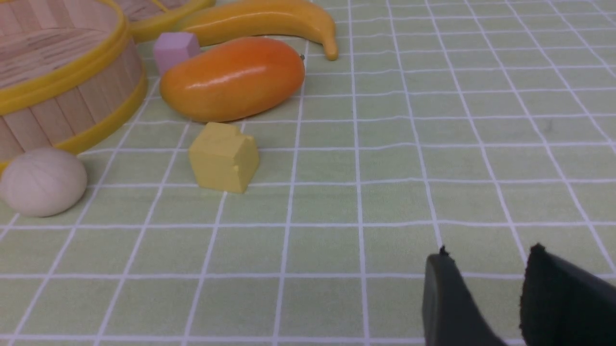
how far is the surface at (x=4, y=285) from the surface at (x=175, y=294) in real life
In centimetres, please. 10.4 centimetres.
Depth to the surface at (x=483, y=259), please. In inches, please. 10.0 inches.
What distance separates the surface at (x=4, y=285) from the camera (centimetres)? 25.5 centimetres.
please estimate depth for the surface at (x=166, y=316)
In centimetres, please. 23.6 centimetres.
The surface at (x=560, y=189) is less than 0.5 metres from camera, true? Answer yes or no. Yes.
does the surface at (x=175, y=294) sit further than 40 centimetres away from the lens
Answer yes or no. No.
